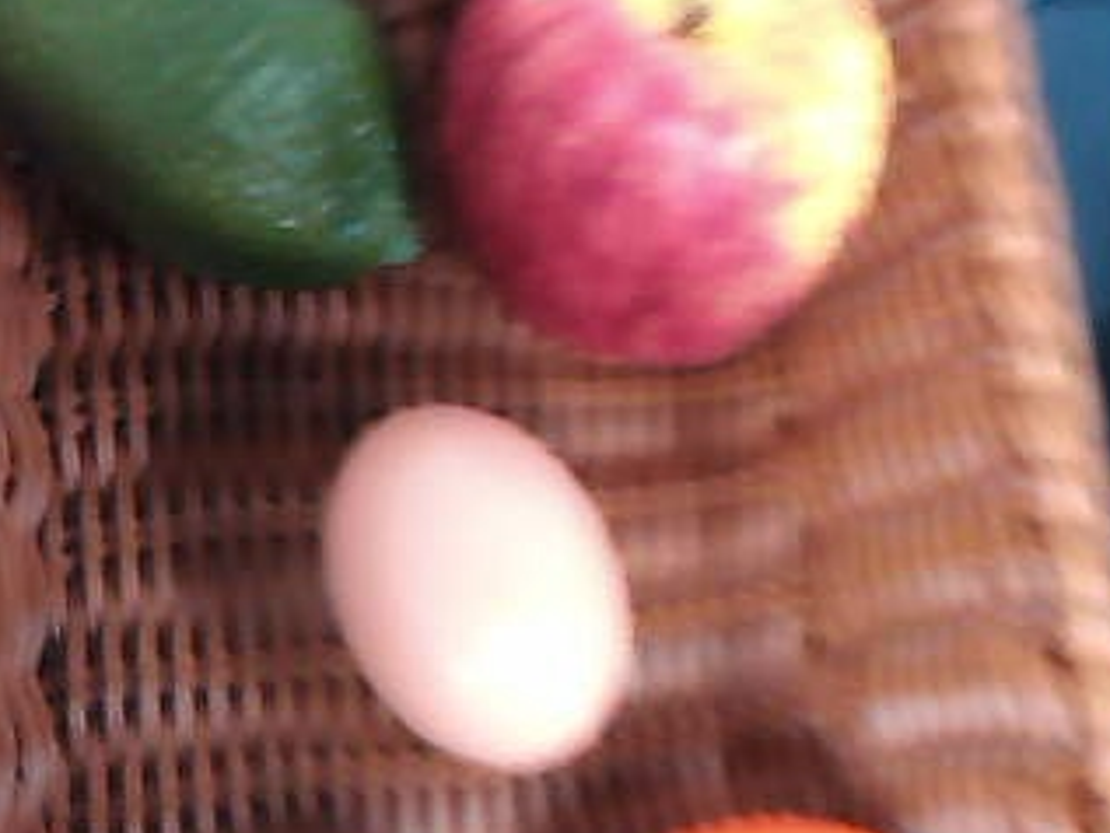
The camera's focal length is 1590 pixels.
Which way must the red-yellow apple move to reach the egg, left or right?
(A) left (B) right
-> (A) left
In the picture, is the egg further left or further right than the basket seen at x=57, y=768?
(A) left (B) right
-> (B) right
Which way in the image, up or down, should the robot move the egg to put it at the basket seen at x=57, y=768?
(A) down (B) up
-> (A) down
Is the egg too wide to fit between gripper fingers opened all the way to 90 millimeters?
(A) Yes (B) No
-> (B) No
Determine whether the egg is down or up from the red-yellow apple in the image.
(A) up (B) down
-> (B) down
